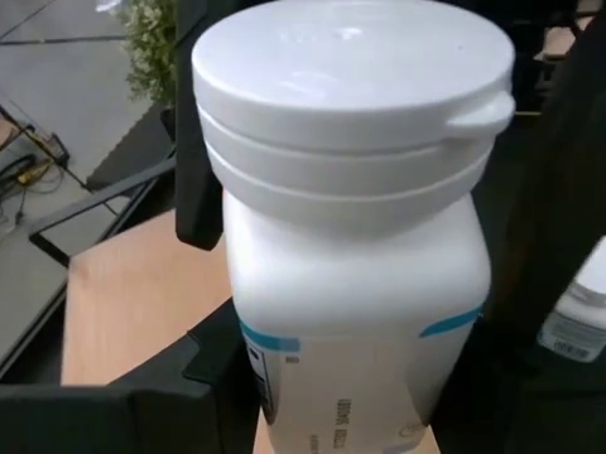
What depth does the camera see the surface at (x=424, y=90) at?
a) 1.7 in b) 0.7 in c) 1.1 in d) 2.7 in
a
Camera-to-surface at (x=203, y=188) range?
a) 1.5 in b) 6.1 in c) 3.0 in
c
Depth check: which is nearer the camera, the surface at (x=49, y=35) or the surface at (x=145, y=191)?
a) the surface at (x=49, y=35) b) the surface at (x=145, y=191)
b
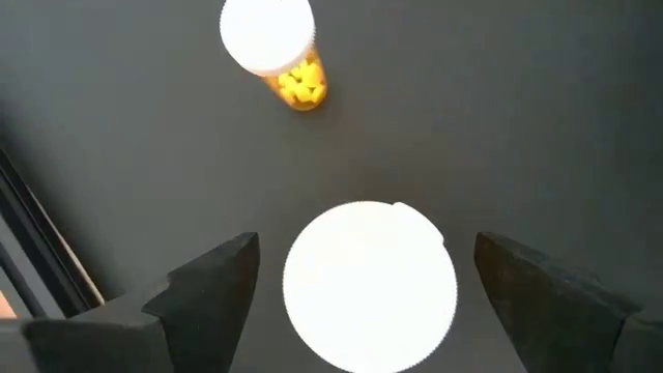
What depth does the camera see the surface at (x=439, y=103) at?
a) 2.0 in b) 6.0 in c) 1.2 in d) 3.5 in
b
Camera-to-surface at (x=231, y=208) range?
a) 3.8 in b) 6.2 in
b
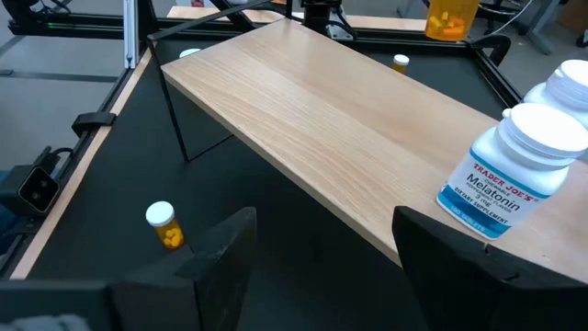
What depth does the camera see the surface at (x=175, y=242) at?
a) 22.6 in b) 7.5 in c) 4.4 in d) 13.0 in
d
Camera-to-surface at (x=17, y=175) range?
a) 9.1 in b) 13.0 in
b
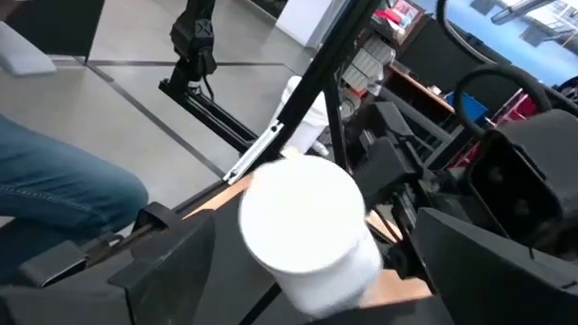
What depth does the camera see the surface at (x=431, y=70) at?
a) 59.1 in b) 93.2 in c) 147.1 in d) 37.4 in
c
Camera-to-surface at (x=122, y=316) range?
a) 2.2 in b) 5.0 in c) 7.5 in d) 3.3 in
a
